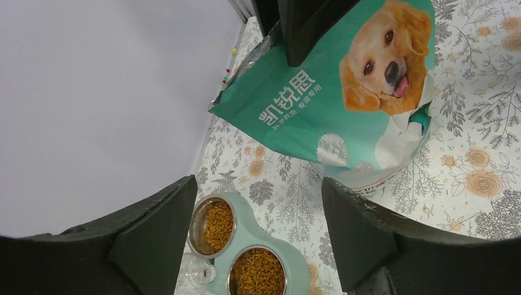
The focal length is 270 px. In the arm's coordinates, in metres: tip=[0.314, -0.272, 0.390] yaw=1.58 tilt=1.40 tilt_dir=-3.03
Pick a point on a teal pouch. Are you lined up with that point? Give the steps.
Teal pouch: at (335, 110)
Where the gripper would land if it went straight down: (373, 254)
Gap right in the picture ≈ 0.028 m (measured in the arm's xy plane; from this camera angle, the point appears left of the landing spot)
Gap up in the picture ≈ 0.111 m
Picture right, in the arm's axes = (cos(yaw), sin(yaw)) = (cos(1.58), sin(1.58)) = (-0.009, 1.000)
Picture up, in the arm's axes = (-sin(yaw), cos(yaw)) = (-1.000, -0.009)
Move = gap right × picture right + gap up × picture up = 0.028 × (-0.009, 1.000) + 0.111 × (-1.000, -0.009) = (-0.111, 0.027) m
Target = tip + move = (0.314, -0.272) + (-0.111, 0.027) = (0.203, -0.245) m
Distance to move = √((-0.111)² + 0.027²) = 0.114 m
Lined up (within 0.02 m)? 0.114 ≥ 0.02, so no
